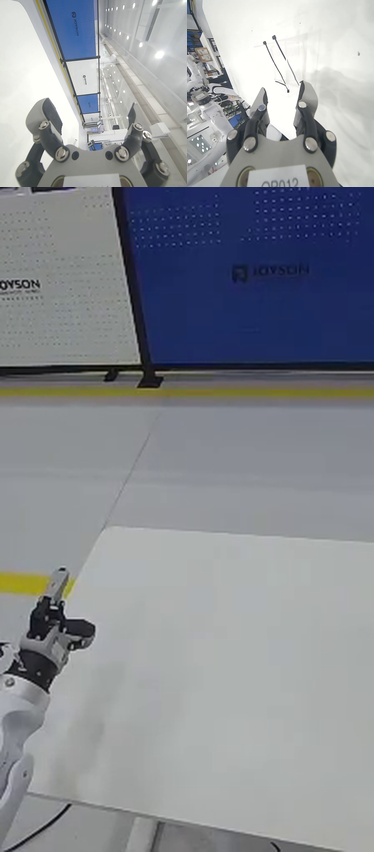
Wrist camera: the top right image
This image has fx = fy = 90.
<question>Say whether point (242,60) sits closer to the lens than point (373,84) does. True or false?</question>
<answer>False.</answer>
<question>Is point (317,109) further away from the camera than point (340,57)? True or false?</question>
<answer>True.</answer>
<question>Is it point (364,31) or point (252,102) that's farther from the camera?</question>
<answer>Of point (364,31) and point (252,102), the one with the larger depth is point (252,102).</answer>
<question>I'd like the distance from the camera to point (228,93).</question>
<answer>The camera's distance to point (228,93) comes out to 180.2 centimeters.</answer>
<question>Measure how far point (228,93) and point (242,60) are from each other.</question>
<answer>As the crow flies, point (228,93) to point (242,60) is 176.6 centimeters.</answer>
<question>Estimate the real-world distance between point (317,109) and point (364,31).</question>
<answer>The distance of point (317,109) from point (364,31) is about 12.7 centimeters.</answer>
